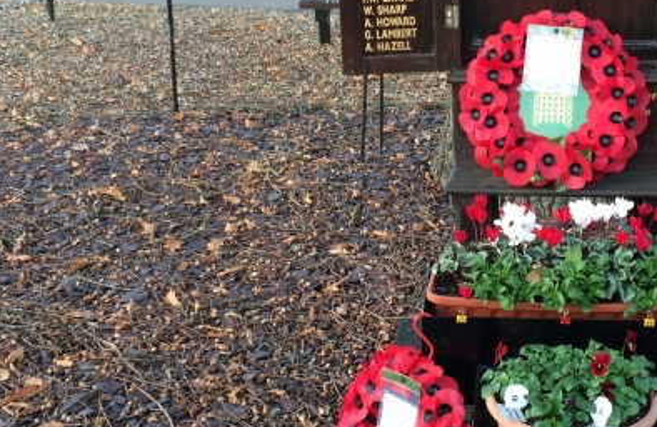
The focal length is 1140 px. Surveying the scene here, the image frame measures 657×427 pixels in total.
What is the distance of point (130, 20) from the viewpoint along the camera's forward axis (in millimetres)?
11267

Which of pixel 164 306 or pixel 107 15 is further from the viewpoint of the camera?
pixel 107 15

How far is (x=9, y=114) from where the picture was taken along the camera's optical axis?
811 centimetres

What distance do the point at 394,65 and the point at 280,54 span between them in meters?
5.34

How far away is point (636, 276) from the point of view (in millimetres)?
3314

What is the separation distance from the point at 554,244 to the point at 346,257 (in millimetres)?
2090

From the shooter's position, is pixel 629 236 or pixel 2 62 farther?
pixel 2 62

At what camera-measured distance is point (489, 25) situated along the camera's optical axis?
14.7ft

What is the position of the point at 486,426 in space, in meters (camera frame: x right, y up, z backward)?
(0.46, -0.62, -3.31)

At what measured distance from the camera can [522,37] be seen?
4.15 meters

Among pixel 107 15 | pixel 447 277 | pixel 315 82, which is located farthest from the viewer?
pixel 107 15

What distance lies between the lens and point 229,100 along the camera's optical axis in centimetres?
833

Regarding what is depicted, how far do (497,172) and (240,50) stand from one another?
237 inches

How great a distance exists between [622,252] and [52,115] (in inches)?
216

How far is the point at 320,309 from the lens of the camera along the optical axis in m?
4.99

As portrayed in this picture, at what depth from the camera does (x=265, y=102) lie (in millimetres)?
8244

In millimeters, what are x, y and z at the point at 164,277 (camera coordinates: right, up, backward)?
(-748, -292, -5355)

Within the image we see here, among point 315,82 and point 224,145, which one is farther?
point 315,82

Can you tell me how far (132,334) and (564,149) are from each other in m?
1.96

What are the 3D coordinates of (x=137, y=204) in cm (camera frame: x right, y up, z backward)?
(-102, 5, -626)

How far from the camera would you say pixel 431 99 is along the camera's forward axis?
825 cm

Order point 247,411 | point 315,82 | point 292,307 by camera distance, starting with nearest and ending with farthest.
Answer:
point 247,411, point 292,307, point 315,82

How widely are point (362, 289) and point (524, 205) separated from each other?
1607mm
